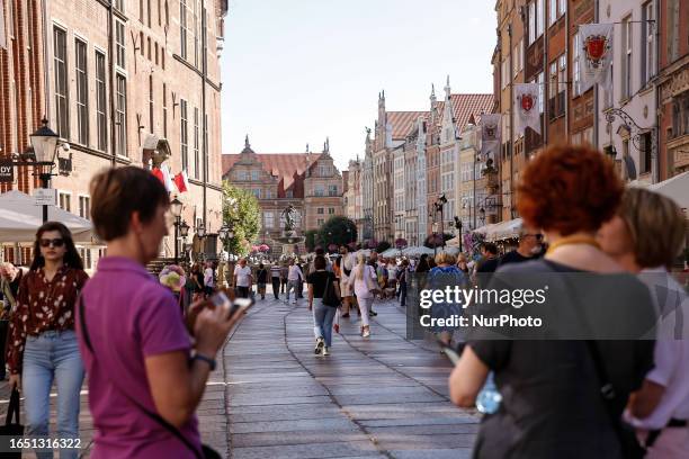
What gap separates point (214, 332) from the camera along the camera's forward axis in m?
3.28

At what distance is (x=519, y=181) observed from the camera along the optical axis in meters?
3.25

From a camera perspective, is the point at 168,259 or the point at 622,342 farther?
the point at 168,259

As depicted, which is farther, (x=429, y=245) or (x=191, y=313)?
(x=429, y=245)

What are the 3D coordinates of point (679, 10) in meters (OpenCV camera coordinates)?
(6.69, -4.37, 22.48)

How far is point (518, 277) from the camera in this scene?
3076mm

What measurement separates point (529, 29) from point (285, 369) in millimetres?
31551

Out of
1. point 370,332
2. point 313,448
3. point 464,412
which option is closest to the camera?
point 313,448

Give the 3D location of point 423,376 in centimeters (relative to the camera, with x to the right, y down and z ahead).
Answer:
(99, 184, 1409)

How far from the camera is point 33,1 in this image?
1256 inches

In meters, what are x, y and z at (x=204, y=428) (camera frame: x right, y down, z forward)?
(-1.24, 1.76, 9.95)

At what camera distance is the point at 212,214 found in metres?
65.1

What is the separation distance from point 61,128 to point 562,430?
33947mm

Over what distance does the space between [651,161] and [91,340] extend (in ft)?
74.1

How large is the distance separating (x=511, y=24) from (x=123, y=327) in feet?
158

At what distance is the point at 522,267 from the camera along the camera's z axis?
10.2ft

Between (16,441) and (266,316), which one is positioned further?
(266,316)

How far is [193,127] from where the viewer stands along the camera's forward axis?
2389 inches

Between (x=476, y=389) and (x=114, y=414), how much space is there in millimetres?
1035

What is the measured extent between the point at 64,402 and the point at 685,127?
57.1ft

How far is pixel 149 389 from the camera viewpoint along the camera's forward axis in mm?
3172

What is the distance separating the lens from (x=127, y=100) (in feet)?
147

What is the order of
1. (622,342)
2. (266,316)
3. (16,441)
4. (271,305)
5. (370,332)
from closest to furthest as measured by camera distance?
(622,342)
(16,441)
(370,332)
(266,316)
(271,305)
